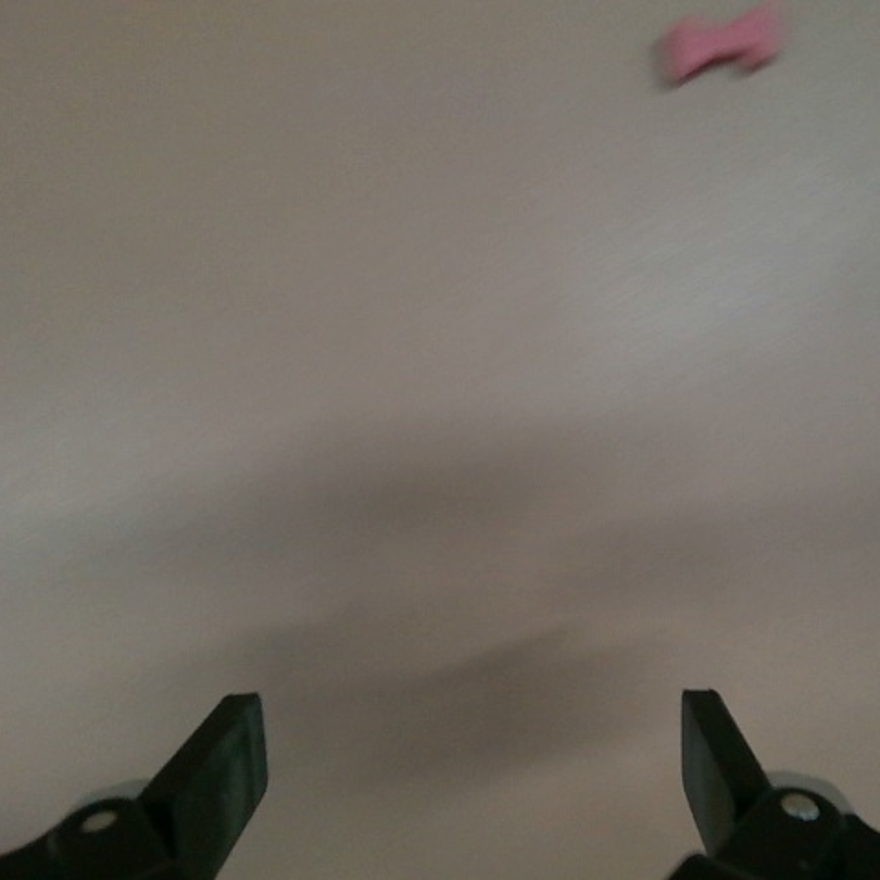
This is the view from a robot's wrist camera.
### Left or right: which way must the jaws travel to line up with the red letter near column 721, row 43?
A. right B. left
A

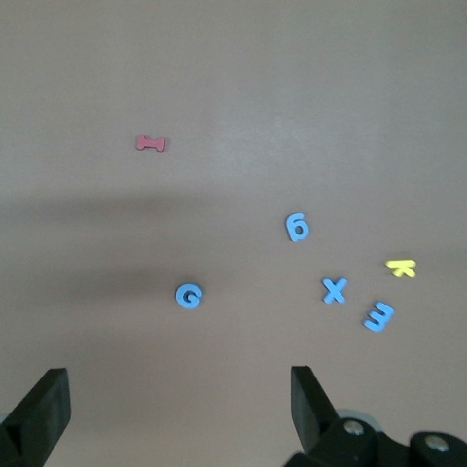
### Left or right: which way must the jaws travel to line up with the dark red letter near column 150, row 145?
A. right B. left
B

